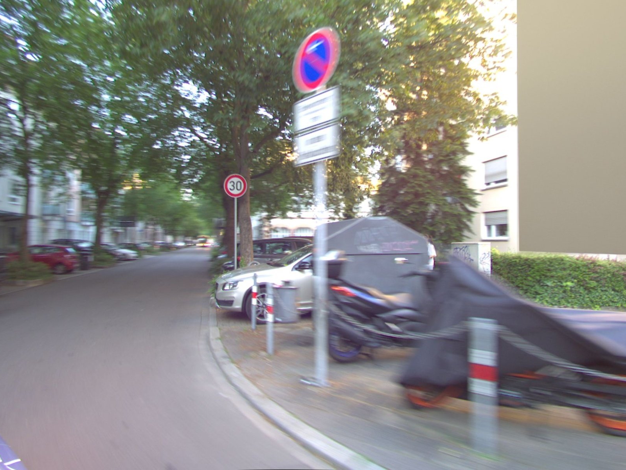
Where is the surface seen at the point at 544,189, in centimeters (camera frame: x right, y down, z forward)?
(1061, -202, 1860)

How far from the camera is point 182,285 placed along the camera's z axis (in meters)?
15.0

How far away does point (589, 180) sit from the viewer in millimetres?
16497

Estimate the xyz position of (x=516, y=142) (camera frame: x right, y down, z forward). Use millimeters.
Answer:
(10205, -4535, 20274)

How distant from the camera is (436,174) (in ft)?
68.1

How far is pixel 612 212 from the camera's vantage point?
15651 mm

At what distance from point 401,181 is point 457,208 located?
10.1ft

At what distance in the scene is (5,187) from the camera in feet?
80.2

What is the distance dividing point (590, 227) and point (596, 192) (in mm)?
1372

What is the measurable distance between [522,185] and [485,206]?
2856mm

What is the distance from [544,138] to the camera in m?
18.6

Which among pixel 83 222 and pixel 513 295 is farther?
pixel 83 222

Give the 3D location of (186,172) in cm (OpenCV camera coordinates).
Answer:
(-818, -390, 2471)

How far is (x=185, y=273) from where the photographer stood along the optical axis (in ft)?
69.8

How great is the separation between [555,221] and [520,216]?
182 cm

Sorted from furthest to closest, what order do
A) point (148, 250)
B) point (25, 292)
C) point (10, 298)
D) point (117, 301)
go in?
point (148, 250) → point (25, 292) → point (117, 301) → point (10, 298)

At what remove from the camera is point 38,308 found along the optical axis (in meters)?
9.44

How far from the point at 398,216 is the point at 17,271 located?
660 inches

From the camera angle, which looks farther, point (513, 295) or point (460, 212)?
point (460, 212)

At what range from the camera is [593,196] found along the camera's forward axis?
644 inches

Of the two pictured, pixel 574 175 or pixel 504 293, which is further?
pixel 574 175

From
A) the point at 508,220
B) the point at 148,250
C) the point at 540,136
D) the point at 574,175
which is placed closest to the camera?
the point at 574,175

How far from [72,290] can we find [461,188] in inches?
707
